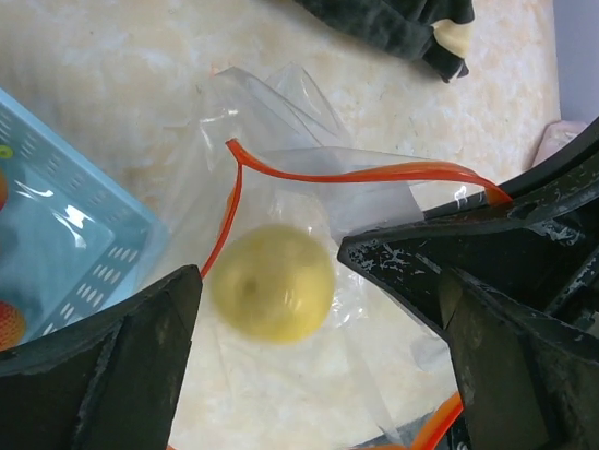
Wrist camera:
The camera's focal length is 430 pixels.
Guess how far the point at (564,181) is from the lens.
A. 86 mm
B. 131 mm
B
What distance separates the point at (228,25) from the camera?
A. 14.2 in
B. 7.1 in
A
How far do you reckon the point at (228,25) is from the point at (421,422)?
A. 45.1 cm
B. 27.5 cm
A
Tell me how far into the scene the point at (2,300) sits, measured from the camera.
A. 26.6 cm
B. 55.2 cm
A
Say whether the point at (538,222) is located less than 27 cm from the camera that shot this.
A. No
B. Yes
B
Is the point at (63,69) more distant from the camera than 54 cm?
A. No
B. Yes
A
